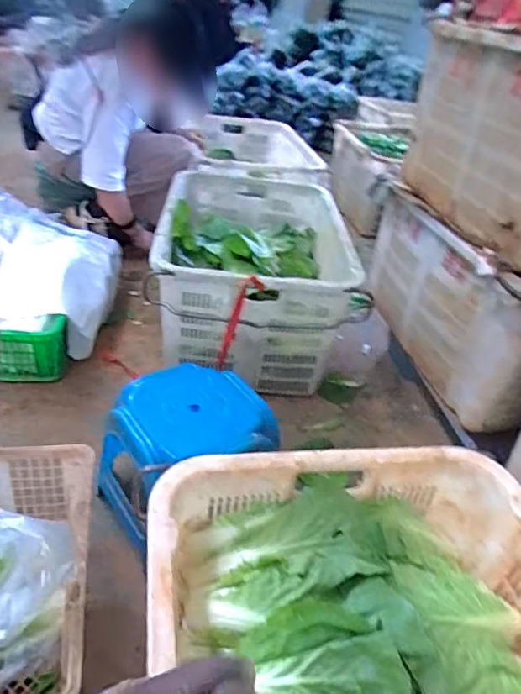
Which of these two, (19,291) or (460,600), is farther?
(19,291)

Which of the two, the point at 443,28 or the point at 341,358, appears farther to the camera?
the point at 341,358

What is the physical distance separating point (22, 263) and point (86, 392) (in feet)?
1.482

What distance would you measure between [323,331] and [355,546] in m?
0.618

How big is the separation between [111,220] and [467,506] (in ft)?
4.544

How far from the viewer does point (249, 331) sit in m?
1.142

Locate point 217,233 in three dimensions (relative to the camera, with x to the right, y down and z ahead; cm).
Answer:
(-11.7, -30.7, 137.6)

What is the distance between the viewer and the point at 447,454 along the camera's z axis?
2.264 feet

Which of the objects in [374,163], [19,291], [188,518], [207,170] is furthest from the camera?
[374,163]

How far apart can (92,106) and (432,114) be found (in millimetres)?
818

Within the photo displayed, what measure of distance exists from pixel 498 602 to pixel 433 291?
26.88 inches

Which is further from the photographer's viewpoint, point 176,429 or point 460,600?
point 176,429

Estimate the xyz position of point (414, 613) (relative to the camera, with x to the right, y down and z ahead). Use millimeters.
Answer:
(163, 282, 537)

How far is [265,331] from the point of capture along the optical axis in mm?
1140

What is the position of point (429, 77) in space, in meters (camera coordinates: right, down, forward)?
(0.378, -0.601, 1.133)

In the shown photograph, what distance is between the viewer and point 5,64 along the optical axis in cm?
208.6

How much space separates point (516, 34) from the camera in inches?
32.38

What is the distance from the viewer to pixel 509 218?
932 mm

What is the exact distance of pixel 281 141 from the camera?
5.985 feet

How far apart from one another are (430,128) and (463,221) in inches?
12.27

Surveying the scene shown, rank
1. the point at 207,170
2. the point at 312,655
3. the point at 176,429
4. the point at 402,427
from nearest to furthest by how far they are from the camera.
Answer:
the point at 312,655
the point at 176,429
the point at 402,427
the point at 207,170

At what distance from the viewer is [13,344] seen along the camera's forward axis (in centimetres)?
115.1

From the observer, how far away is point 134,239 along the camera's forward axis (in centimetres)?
171.7
